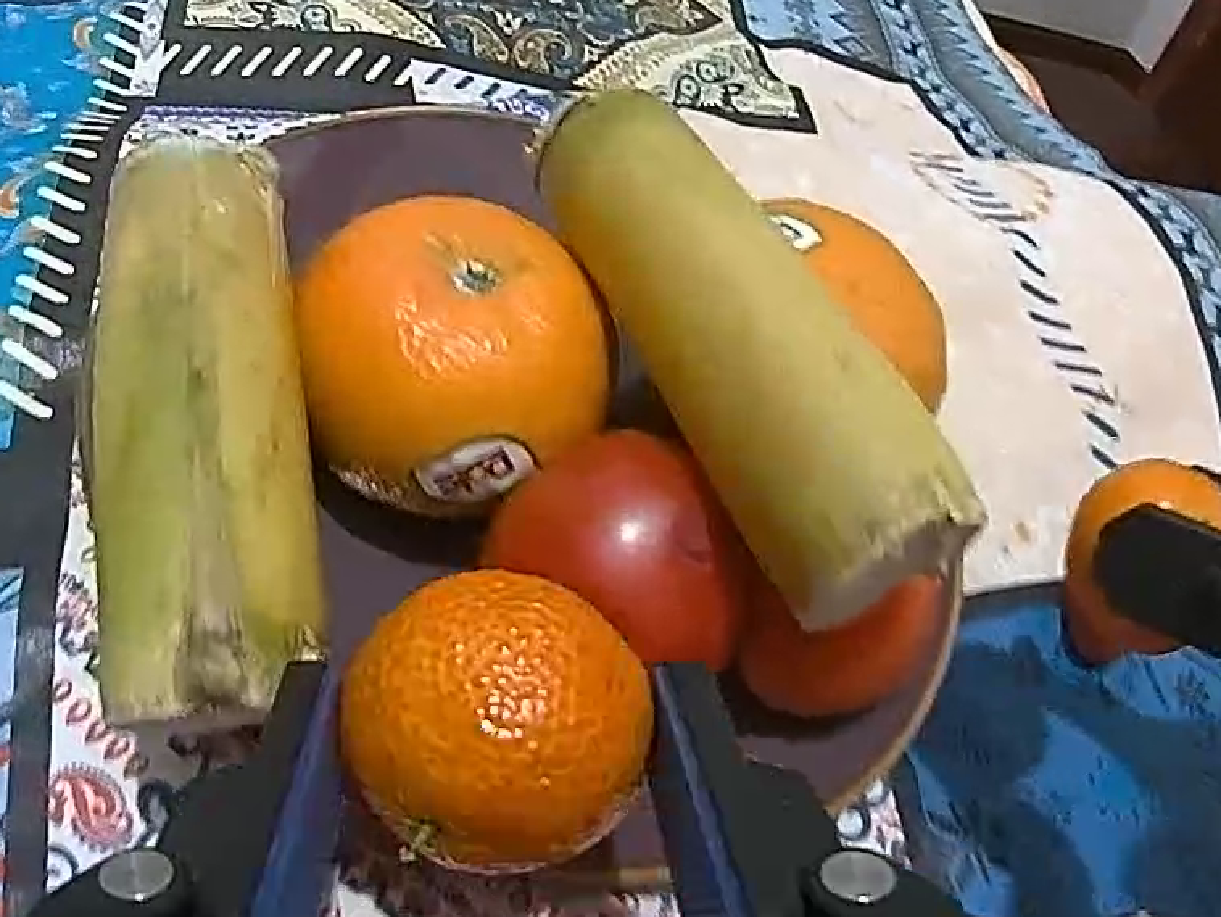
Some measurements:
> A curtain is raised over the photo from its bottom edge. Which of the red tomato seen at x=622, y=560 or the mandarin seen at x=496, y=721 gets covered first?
the mandarin
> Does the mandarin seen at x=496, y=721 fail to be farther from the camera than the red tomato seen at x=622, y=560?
yes
